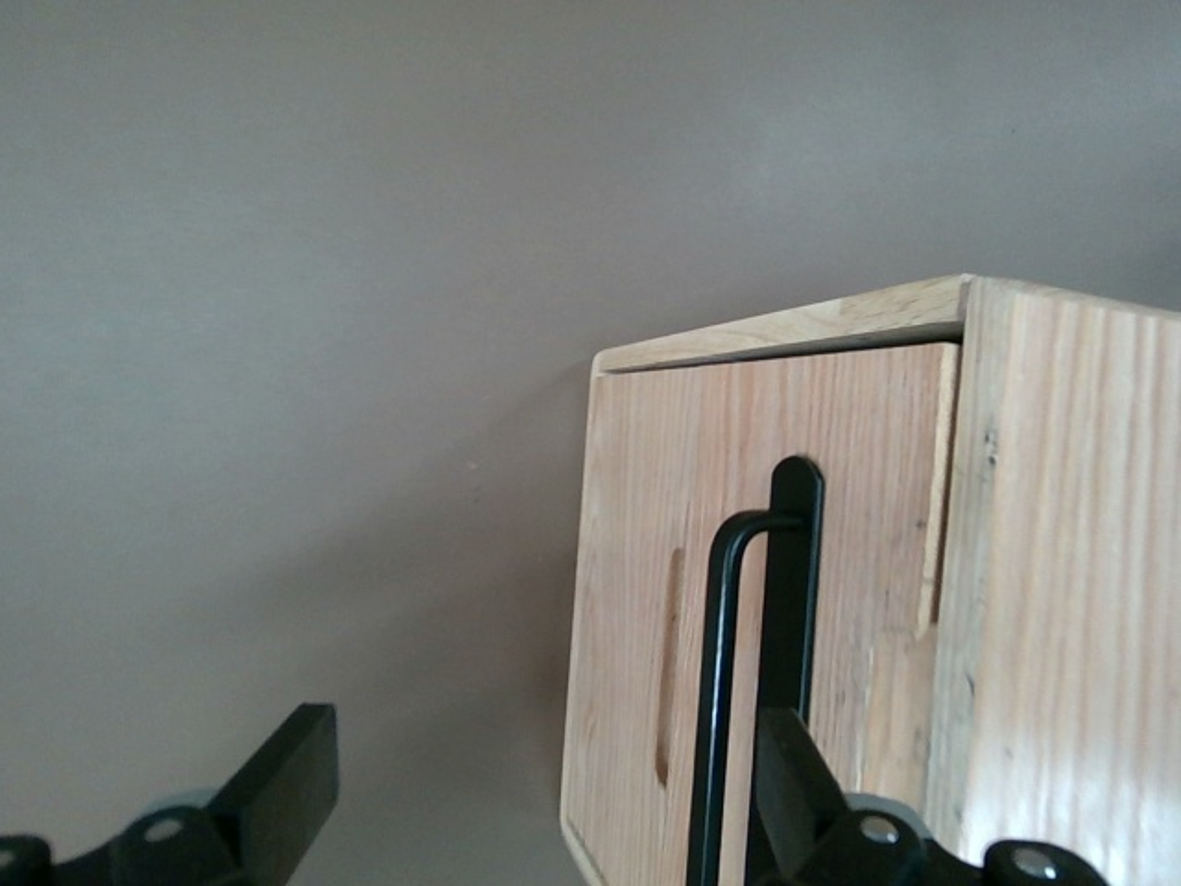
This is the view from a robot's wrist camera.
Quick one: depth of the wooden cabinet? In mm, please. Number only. 185
